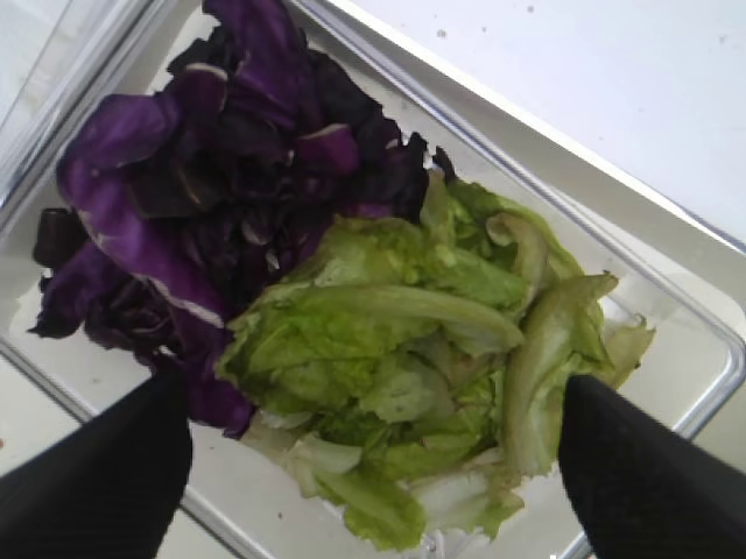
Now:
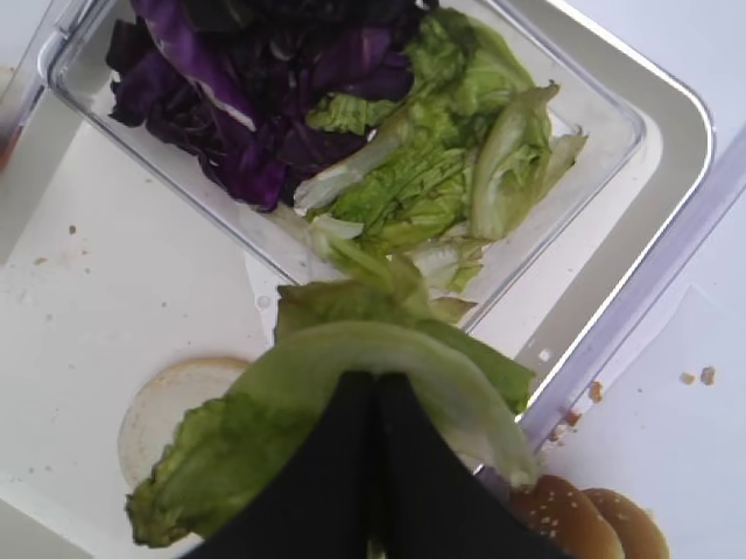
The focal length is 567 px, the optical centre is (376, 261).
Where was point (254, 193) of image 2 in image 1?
[220, 412]
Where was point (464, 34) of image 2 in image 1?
[490, 216]
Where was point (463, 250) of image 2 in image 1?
[495, 479]
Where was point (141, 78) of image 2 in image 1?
[78, 274]
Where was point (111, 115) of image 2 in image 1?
[32, 330]
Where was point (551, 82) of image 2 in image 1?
[606, 272]
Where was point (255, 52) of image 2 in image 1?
[224, 236]
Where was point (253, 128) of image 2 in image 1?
[221, 325]
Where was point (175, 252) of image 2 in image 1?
hidden
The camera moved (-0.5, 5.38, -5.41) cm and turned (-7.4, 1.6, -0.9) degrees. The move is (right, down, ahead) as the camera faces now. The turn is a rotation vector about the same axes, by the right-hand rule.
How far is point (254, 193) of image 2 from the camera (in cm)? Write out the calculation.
Same point in image 1: (220, 412)
Lens distortion: small
With the camera's turn undone = (220, 412) rotated by (7.4, -1.6, 0.9) degrees = (205, 334)
Parallax in y = 334 − 193 = 141 px
Pixels from centre = 334 − 261 = 73 px
Depth = (focal length × move down − pixels from centre × move ahead) ÷ parallax = (567 × 5.38 − 73 × (-5.41)) ÷ 141 = (3050.46 − (-394.93)) ÷ 141 = 3445.39 ÷ 141 = 24.4 cm
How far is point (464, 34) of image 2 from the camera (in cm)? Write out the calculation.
Same point in image 1: (490, 216)
Lens distortion: small
With the camera's turn undone = (490, 216) rotated by (7.4, -1.6, 0.9) degrees = (477, 143)
Parallax in y = 143 − 34 = 109 px
Pixels from centre = 143 − 261 = -118 px
Depth = (focal length × move down − pixels from centre × move ahead) ÷ parallax = (567 × 5.38 − (-118) × (-5.41)) ÷ 109 = (3050.46 − 638.38) ÷ 109 = 2412.08 ÷ 109 = 22.1 cm
